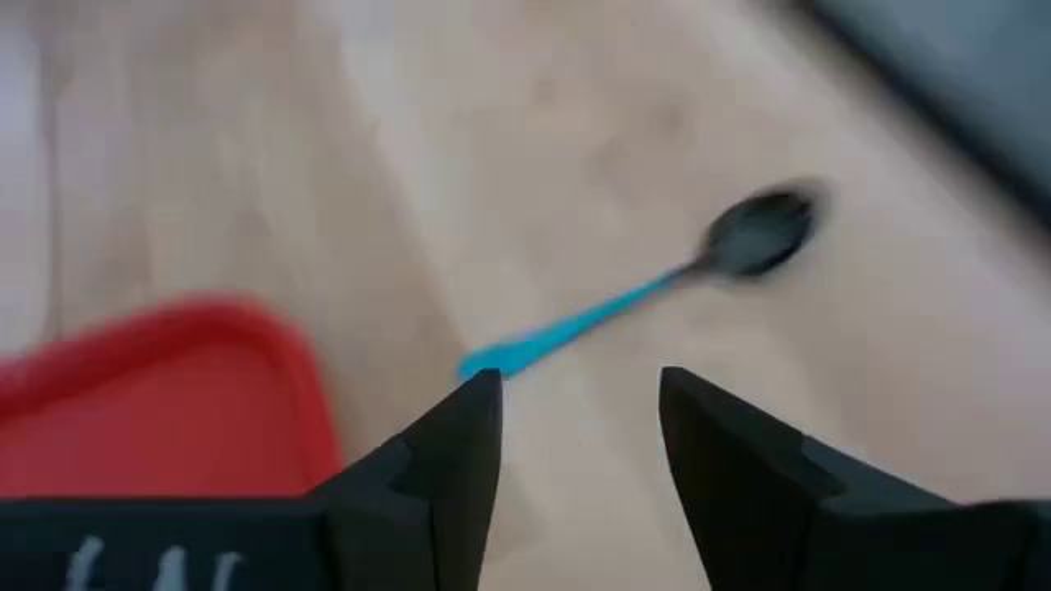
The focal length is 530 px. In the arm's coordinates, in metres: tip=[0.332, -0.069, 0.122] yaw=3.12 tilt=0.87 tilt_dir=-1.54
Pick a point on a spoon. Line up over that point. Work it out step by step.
Spoon: pixel (761, 230)
Going straight down, the gripper lands at: (571, 490)
Error right in the image ≈ 0.100 m
Error up in the image ≈ 0.124 m
Image right, in the arm's axes = (cos(yaw), sin(yaw)) = (cos(3.12), sin(3.12)) = (-1.000, 0.022)
Image up, in the arm's axes = (-sin(yaw), cos(yaw)) = (-0.022, -1.000)
Move = error right · image right + error up · image up = 0.100 · (-1.000, 0.022) + 0.124 · (-0.022, -1.000) = (-0.103, -0.122) m
New position = tip + move = (0.332, -0.069) + (-0.103, -0.122) = (0.229, -0.191) m
Distance to move = √((-0.103)² + (-0.122)²) = 0.160 m
Lined up to begin with (within 0.02 m)? 0.160 ≥ 0.02, so no
